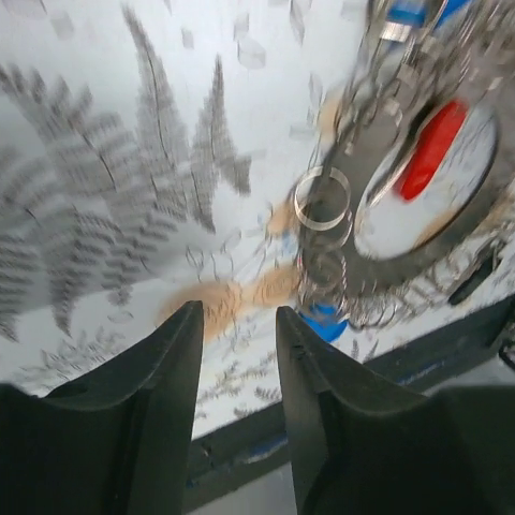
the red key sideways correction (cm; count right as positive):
+8.1
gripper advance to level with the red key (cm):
6.8
